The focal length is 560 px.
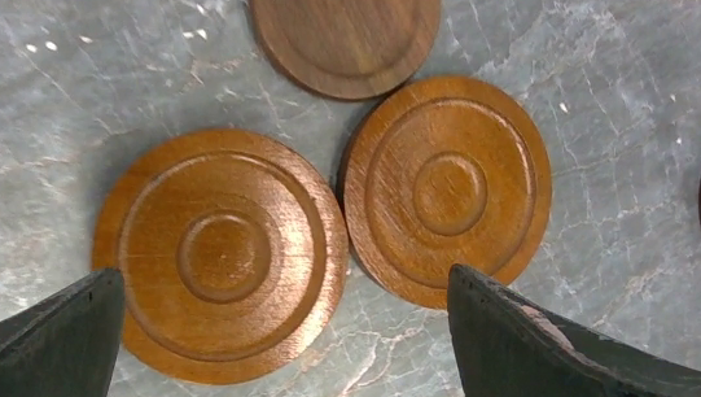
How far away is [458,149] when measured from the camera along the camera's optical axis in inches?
10.71

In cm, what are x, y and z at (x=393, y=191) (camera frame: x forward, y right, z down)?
(26.1, 1.9, -0.3)

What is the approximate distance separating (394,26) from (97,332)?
0.191 metres

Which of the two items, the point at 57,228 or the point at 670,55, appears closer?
the point at 57,228

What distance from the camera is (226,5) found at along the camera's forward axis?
0.778 ft

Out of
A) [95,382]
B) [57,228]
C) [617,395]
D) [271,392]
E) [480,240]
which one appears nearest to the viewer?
[617,395]

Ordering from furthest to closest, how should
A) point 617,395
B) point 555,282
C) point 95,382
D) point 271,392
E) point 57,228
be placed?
1. point 555,282
2. point 271,392
3. point 57,228
4. point 95,382
5. point 617,395

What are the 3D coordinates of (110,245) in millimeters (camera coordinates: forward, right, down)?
(215, -96, 19)

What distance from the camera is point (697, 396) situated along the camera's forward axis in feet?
0.231

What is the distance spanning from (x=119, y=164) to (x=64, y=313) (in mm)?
132

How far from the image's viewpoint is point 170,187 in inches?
8.79

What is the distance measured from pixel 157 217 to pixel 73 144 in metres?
0.045

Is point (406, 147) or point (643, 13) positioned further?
point (643, 13)

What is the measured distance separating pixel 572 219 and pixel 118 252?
0.229 metres

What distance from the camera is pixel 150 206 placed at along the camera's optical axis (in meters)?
0.221

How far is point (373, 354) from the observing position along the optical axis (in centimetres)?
27.1

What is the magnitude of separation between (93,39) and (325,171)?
113mm

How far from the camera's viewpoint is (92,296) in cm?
11.9

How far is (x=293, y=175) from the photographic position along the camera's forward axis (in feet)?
0.790

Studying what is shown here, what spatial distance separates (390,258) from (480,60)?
10.7cm

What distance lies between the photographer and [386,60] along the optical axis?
259 mm

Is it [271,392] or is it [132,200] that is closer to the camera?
[132,200]

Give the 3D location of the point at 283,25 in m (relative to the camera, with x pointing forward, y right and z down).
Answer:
(0.241, -0.030, -0.074)
